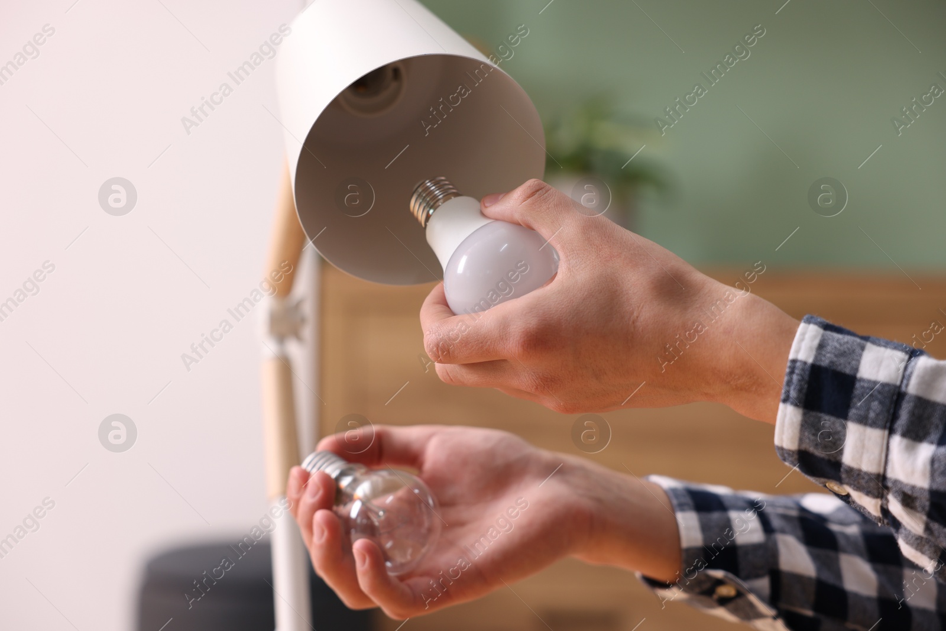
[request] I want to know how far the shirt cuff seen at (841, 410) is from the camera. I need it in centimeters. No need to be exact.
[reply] 48 centimeters
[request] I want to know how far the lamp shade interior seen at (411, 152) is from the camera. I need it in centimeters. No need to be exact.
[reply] 60 centimeters
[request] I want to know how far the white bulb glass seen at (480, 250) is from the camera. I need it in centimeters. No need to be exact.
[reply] 49 centimeters
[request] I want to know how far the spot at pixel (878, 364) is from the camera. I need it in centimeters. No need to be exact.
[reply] 48 centimeters
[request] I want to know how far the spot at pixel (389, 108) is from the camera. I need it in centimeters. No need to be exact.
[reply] 59 centimeters
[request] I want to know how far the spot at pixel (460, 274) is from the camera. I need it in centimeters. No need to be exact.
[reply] 50 centimeters
